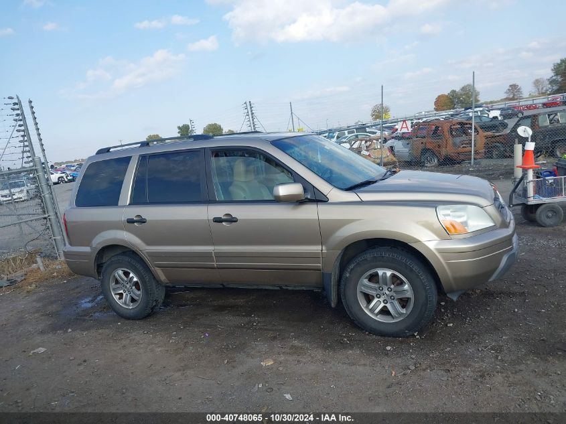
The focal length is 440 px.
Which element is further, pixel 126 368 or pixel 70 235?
pixel 70 235

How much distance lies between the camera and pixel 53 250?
8.57 m

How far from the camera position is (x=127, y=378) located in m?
3.77

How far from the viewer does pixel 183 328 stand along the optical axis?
465cm

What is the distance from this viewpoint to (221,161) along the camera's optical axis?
175 inches

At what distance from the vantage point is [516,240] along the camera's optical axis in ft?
13.1

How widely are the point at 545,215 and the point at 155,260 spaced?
5731mm

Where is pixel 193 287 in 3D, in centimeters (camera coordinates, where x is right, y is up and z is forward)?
(-97, -82, 481)

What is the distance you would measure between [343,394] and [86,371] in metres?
2.39

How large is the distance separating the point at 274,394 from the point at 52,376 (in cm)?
216

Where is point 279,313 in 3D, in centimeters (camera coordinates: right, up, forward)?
(-4, -108, 470)

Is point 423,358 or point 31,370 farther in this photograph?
point 31,370

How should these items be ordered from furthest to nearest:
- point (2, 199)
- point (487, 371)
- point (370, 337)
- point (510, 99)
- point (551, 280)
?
1. point (510, 99)
2. point (2, 199)
3. point (551, 280)
4. point (370, 337)
5. point (487, 371)

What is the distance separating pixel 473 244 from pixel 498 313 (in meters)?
1.00

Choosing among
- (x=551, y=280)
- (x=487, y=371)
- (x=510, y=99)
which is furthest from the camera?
(x=510, y=99)

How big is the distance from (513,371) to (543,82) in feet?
289

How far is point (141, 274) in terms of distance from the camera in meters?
4.84

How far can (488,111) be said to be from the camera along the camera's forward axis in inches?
1208

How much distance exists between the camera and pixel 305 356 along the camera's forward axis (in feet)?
12.3

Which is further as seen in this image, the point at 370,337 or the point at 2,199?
the point at 2,199

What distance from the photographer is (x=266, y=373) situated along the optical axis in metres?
3.56

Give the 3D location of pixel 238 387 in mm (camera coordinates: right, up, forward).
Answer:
(-340, -1351, 3404)

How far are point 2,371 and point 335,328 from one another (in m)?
3.22
